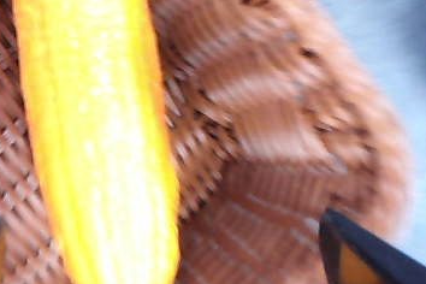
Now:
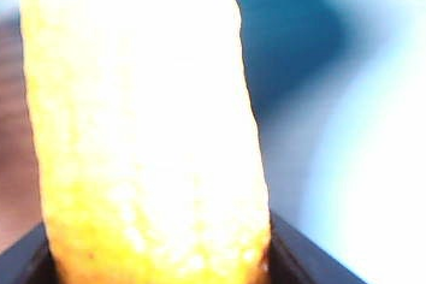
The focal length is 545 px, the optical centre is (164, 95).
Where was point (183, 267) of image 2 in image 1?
moved
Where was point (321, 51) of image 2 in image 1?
out of view
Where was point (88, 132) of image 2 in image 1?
moved
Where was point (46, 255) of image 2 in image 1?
on the gripper
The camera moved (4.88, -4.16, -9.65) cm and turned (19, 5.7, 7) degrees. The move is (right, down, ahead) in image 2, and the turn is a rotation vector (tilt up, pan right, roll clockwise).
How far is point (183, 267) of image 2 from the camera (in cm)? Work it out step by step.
Same point in image 1: it moved, so can't triangulate
Depth ~ 8.6 cm
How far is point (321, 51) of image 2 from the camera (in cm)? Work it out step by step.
Same point in image 1: out of view, so can't triangulate
Depth ~ 42.7 cm
